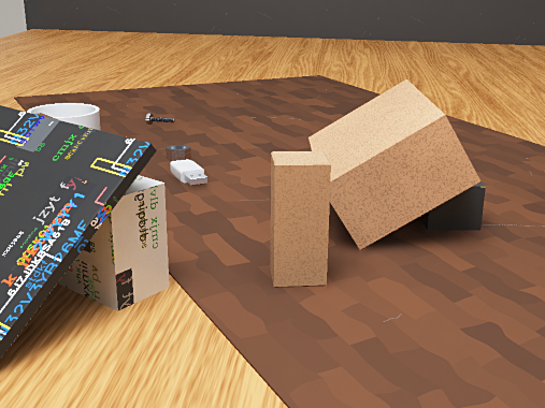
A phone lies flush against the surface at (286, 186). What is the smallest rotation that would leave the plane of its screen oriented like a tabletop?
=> 90 deg
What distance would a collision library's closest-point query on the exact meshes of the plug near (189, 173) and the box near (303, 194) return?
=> 0.137 m
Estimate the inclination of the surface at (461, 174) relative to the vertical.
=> 0 deg
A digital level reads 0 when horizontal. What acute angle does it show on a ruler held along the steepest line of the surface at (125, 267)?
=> 90 deg
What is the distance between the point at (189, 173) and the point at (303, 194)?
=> 0.177 m
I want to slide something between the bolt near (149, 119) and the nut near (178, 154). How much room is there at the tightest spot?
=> 0.094 m
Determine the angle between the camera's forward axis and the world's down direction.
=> 70 deg
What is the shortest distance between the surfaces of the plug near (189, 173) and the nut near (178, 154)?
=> 0.024 m
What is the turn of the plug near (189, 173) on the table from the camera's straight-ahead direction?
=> 25 deg
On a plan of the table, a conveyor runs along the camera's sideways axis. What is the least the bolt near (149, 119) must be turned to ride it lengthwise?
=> 13 deg
